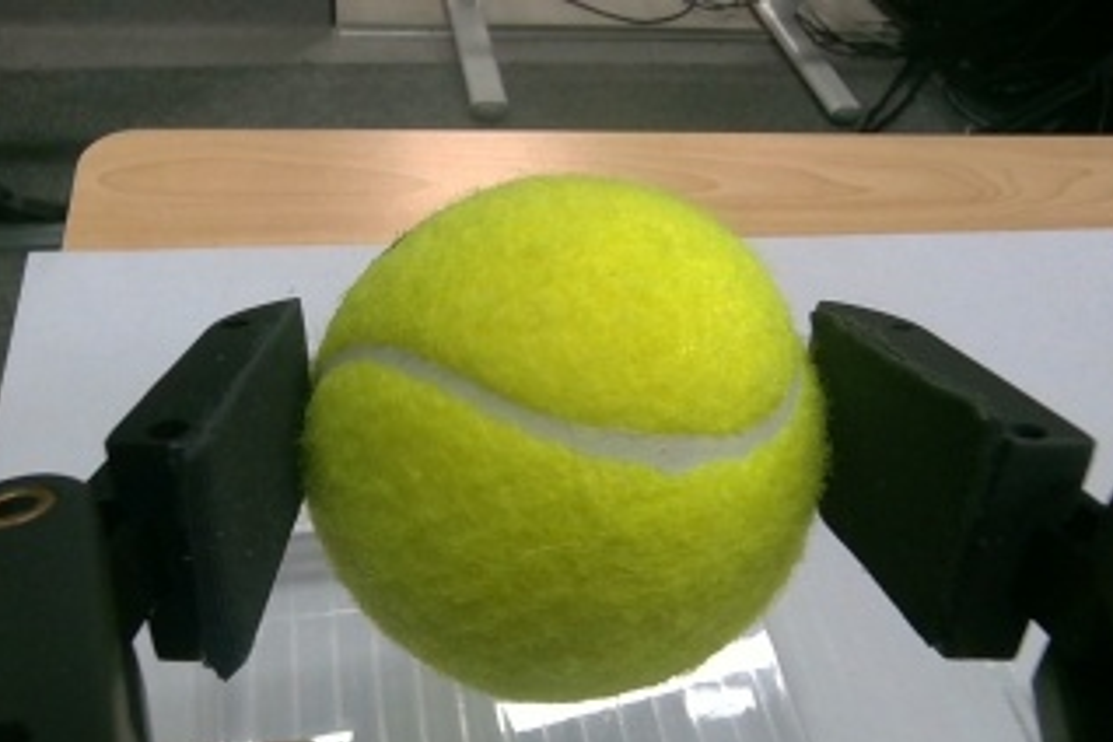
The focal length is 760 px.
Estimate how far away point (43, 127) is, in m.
1.325
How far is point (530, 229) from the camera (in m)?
0.072
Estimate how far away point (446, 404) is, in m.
0.067
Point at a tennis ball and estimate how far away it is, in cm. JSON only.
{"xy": [565, 442], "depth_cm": 6.5}
